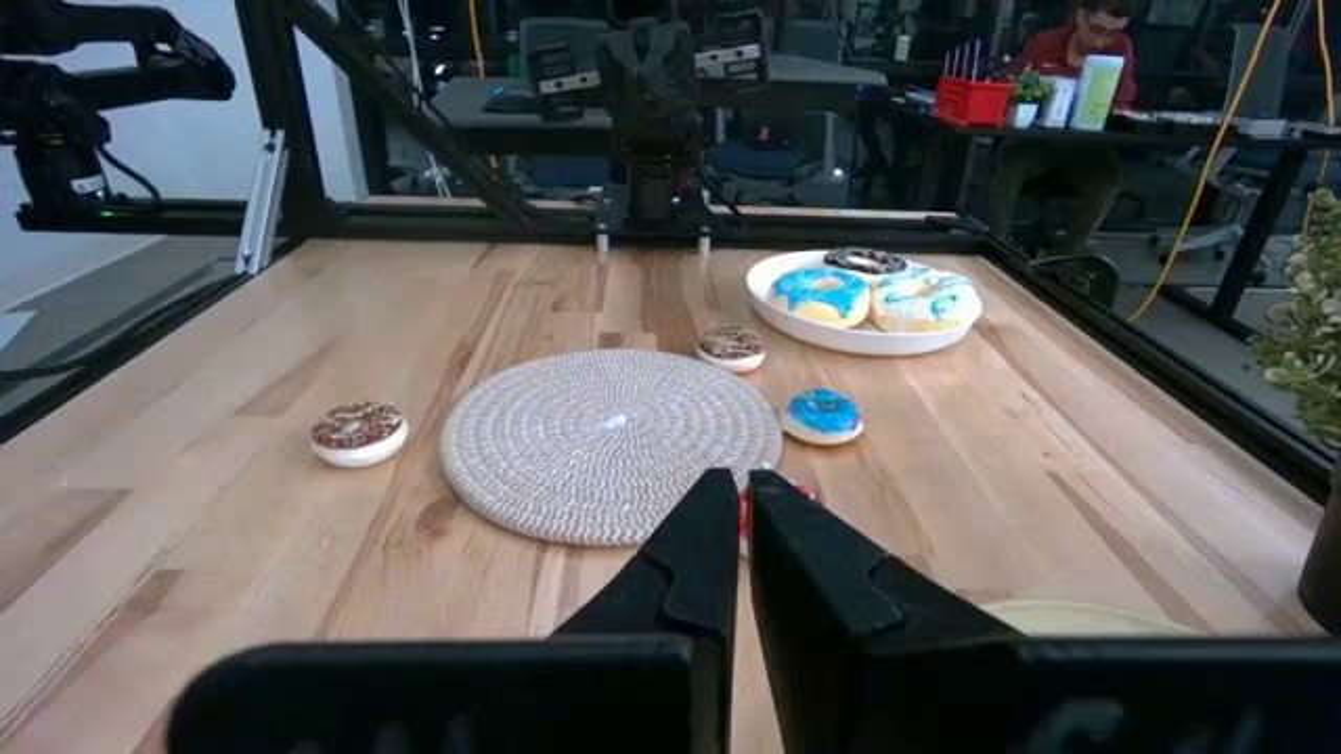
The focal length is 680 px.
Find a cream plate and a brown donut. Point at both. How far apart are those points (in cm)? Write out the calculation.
Cream plate: pixel (872, 342), depth ≈ 50.4 cm
Brown donut: pixel (357, 426), depth ≈ 37.2 cm
Difference across the image ≈ 32.4 cm
Depth difference = 50.4 - 37.2 = 13.2 cm
Distance = √(difference across the image² + depth difference²) = √(32.4² + 13.2²) = 35.0 cm
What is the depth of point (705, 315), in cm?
56.8
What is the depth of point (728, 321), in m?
0.561
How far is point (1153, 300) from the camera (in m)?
2.979
